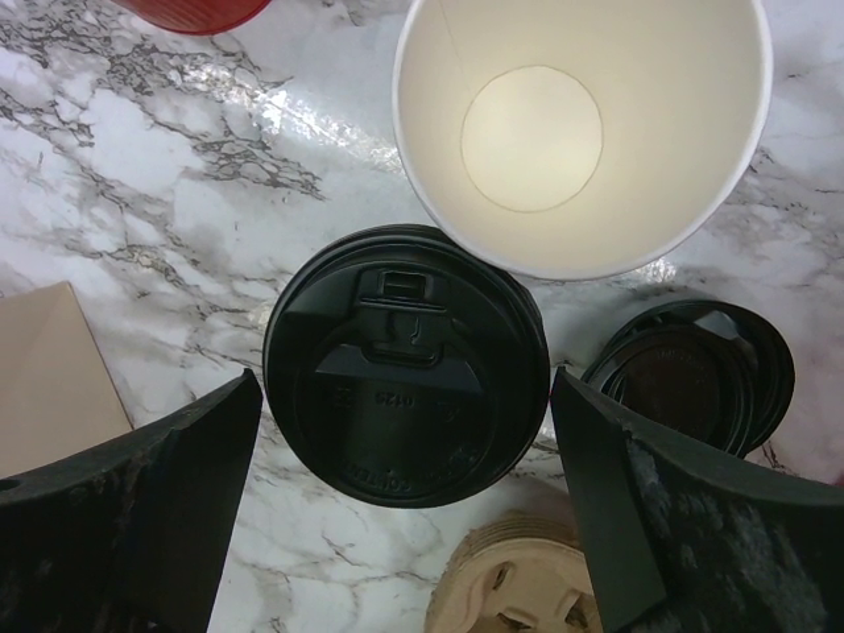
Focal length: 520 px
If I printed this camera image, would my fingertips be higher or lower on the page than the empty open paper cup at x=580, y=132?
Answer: lower
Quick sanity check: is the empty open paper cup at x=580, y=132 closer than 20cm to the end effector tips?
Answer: yes
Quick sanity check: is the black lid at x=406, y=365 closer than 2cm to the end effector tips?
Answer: yes
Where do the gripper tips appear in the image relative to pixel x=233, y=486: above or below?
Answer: above
